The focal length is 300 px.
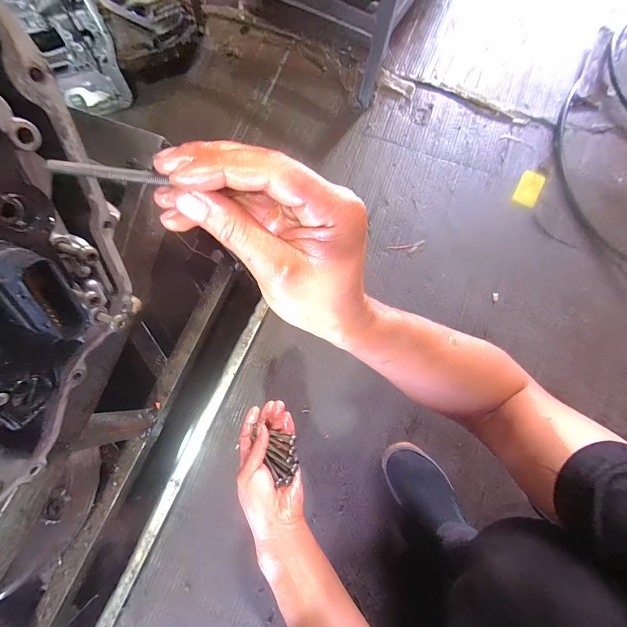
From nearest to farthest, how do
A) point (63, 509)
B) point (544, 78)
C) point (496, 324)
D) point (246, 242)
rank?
point (246, 242)
point (63, 509)
point (496, 324)
point (544, 78)

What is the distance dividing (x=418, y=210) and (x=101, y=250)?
2.095 feet

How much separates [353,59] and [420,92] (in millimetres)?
186

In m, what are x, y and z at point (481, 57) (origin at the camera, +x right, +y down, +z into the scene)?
(0.445, -0.679, 0.791)

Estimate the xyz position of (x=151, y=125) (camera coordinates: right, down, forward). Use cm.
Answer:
(-36.9, -42.8, 67.8)

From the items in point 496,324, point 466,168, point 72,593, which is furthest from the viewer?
point 466,168

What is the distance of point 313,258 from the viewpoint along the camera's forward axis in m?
0.164

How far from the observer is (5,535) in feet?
0.791

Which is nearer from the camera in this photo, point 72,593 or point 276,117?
point 72,593

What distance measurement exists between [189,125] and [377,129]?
447 mm

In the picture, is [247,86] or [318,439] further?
[247,86]

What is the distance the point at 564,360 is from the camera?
60.4cm

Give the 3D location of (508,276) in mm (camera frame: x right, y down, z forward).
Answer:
(414, -79, 634)

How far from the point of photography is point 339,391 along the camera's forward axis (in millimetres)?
599

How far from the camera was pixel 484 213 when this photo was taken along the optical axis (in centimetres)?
67.0

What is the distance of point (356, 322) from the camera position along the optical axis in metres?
0.202

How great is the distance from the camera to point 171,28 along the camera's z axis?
2.221ft

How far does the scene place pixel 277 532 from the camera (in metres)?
0.342

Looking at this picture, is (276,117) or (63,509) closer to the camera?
(63,509)

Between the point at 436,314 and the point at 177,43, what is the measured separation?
0.851 meters

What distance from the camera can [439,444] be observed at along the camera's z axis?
1.880 ft

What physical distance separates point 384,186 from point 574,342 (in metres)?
0.520

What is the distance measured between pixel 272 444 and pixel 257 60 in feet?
3.018
